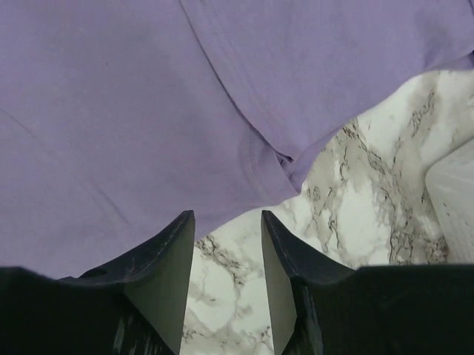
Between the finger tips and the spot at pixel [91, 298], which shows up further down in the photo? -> the spot at pixel [91, 298]
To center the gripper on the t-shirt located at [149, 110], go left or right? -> left
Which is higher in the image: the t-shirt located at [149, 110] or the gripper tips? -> the t-shirt located at [149, 110]
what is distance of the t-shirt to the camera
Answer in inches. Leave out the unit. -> 8.2
